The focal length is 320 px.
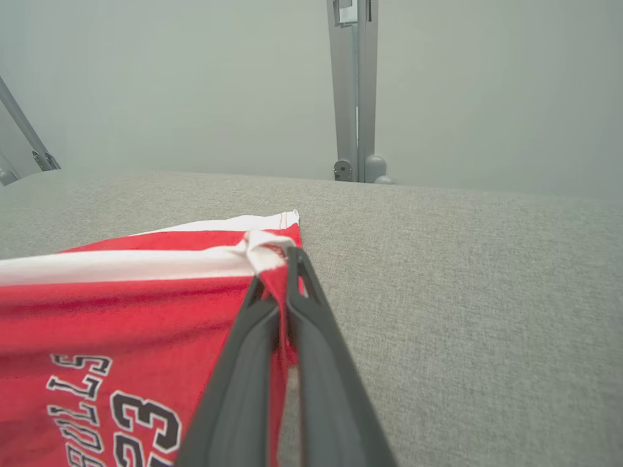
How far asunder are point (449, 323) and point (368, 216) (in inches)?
4.28

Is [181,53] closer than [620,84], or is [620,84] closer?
[620,84]

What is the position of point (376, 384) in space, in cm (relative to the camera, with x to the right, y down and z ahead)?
(3.3, 7.7, 16.6)

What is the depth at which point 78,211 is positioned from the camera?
1.122 feet

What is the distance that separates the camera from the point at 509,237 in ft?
0.770

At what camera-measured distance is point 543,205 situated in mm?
258

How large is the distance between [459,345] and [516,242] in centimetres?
9.4

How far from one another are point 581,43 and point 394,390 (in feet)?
1.649

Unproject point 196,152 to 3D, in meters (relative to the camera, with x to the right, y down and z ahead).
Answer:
(-0.260, -0.184, 0.701)

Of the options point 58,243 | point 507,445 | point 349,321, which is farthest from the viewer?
point 58,243

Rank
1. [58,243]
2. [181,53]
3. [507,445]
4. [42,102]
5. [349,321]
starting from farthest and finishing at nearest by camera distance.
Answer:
1. [42,102]
2. [181,53]
3. [58,243]
4. [349,321]
5. [507,445]

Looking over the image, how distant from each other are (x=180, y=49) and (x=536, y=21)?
55.0cm

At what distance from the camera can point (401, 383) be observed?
0.167 metres

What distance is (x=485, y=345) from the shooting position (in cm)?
17.8

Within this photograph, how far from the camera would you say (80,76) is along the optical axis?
660 millimetres

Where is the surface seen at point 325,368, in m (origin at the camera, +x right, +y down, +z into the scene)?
(0.003, 0.028, 0.066)

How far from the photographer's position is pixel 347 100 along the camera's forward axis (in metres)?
0.545

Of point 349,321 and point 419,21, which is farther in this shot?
point 419,21

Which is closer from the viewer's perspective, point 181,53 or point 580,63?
point 580,63

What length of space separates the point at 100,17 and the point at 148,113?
192 millimetres

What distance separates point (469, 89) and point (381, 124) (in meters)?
0.134

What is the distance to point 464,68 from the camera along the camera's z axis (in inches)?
18.71

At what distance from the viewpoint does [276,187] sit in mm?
334
